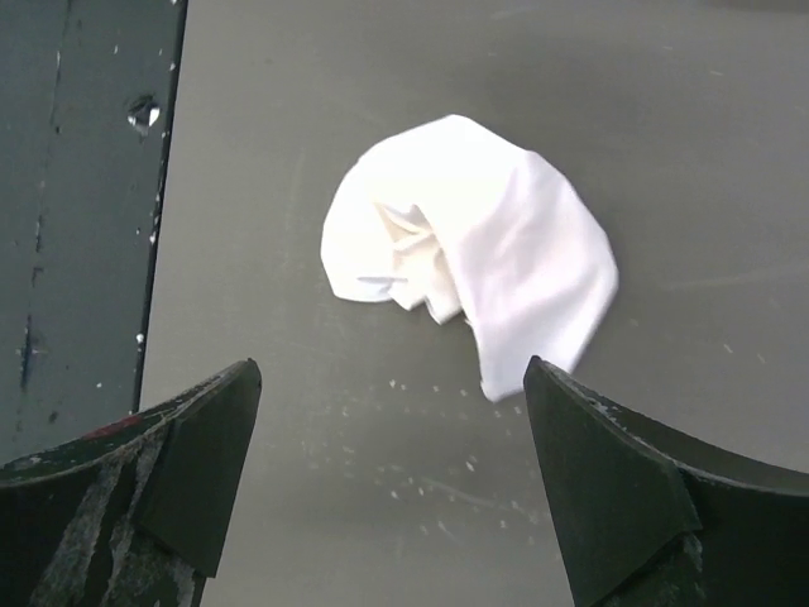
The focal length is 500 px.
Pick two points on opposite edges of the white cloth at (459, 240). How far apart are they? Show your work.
Physical span: about 14.0 cm
Edges: (352, 168), (593, 331)
Span in pixels = sqrt((593 - 352)^2 + (331 - 168)^2) = 291 px
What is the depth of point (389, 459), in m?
0.252
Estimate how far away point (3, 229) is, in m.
0.264
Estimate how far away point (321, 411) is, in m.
0.255
